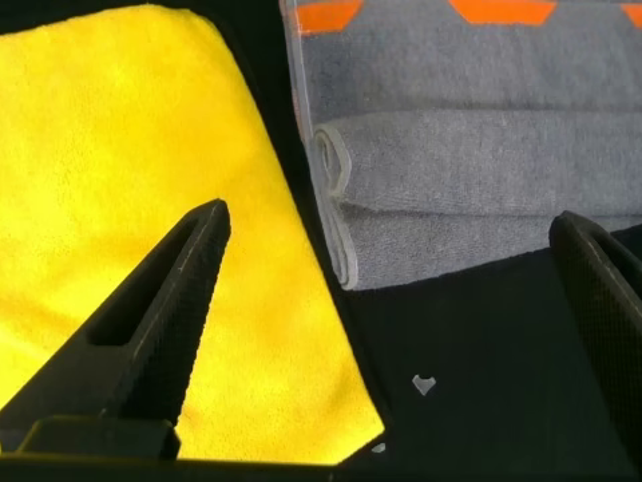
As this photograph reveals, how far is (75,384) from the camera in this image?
7.1 cm

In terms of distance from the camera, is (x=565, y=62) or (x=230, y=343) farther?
(x=565, y=62)

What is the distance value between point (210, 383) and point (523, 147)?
23.3 centimetres

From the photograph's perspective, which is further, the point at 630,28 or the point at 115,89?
the point at 630,28

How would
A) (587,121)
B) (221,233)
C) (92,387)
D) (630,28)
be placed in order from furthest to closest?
(630,28), (587,121), (221,233), (92,387)

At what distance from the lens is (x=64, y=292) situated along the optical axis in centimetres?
21.4

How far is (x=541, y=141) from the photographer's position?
27.2cm

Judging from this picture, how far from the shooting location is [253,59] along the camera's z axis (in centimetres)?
25.7

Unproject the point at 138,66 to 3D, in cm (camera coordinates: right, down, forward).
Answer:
(-9.5, -9.1, 22.9)

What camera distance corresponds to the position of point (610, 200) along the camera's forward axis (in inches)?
11.24

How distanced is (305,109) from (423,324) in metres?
0.151

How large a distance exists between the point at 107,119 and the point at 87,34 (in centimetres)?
4.5

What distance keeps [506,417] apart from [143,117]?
287 millimetres

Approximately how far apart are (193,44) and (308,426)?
0.717 feet

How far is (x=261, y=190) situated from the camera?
24.3cm

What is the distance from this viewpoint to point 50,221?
21.4 cm

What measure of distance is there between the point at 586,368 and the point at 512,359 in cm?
6.5

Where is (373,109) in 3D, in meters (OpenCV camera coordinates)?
(0.032, -0.080, 0.261)

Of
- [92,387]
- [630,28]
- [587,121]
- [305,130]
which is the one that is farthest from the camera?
[630,28]

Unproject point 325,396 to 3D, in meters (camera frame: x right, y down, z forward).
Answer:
(0.003, 0.088, 0.244)

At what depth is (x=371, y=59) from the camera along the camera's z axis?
0.863 feet

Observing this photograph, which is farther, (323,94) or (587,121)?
(587,121)

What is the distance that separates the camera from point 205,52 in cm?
24.0
